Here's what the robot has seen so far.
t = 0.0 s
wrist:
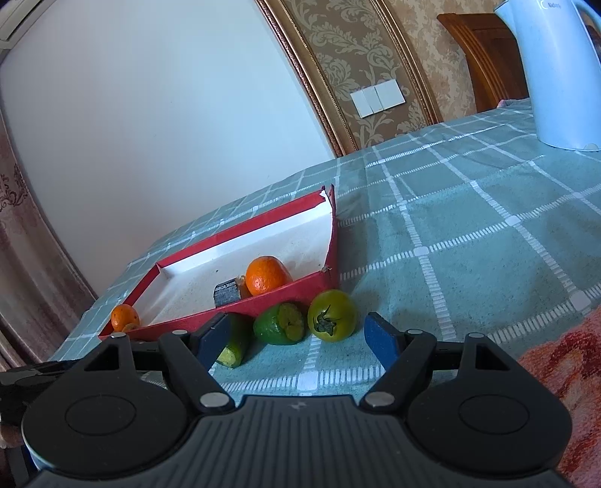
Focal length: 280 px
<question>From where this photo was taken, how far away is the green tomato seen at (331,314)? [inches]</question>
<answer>6.5 inches.</answer>
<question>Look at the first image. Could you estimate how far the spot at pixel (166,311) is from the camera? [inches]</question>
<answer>13.2 inches.</answer>
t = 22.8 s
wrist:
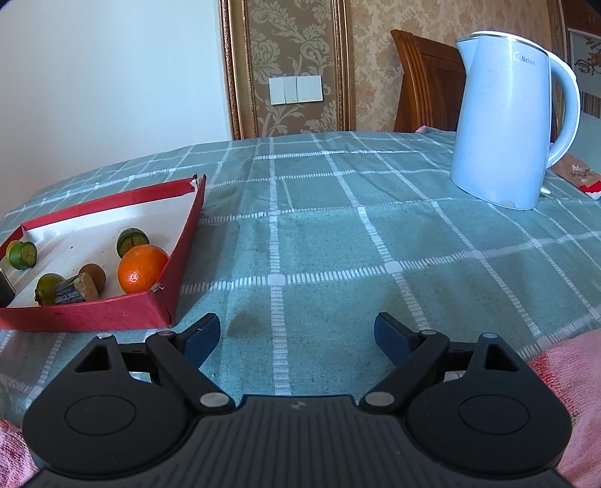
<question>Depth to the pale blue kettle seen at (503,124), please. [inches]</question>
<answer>9.7 inches.</answer>
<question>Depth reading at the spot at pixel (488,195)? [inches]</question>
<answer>11.7 inches.</answer>
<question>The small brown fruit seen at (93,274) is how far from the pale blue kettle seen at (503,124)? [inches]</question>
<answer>18.0 inches.</answer>
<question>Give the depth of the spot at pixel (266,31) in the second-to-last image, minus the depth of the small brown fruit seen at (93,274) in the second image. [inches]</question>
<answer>21.6 inches.</answer>
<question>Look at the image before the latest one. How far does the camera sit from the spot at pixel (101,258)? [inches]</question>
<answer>39.5 inches.</answer>
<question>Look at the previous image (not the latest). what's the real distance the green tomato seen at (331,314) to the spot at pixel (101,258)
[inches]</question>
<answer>47.4 inches.</answer>
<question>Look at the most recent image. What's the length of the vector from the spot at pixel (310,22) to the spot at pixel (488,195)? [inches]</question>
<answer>30.0 inches.</answer>
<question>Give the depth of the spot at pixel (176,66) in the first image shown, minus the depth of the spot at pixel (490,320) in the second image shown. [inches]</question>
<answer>23.8 inches.</answer>
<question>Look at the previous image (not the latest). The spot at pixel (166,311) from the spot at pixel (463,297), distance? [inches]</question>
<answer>13.1 inches.</answer>
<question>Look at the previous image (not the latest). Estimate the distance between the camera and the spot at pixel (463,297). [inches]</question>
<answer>6.2 inches.</answer>
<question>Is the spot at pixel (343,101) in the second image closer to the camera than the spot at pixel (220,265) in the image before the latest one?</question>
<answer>No.</answer>
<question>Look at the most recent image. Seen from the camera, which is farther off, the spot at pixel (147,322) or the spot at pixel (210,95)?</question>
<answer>The spot at pixel (210,95).</answer>
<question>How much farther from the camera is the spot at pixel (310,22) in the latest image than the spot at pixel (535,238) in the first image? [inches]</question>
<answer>19.8 inches.</answer>
